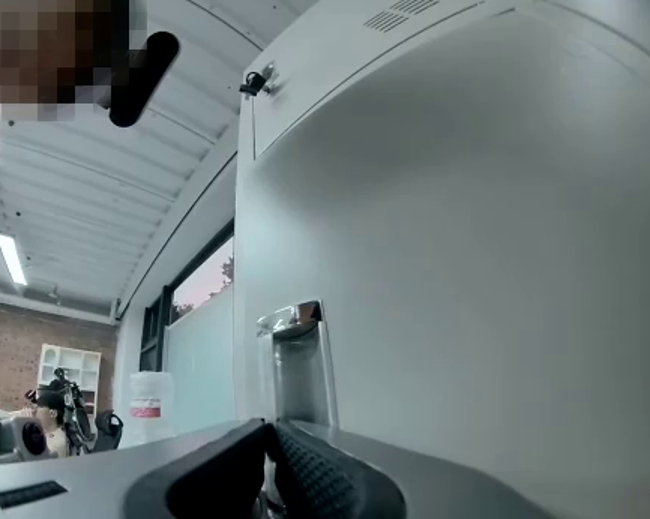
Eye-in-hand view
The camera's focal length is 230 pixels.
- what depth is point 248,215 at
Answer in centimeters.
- Maybe 17.7 cm.
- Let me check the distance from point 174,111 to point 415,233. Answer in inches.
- Estimated: 73.0 in.
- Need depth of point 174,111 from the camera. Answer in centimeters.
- Roughly 126.8 cm.
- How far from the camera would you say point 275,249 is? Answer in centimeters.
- 14.5 cm.
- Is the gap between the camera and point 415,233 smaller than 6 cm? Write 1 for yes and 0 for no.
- 0
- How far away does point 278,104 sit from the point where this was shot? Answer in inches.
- Maybe 9.6 in.
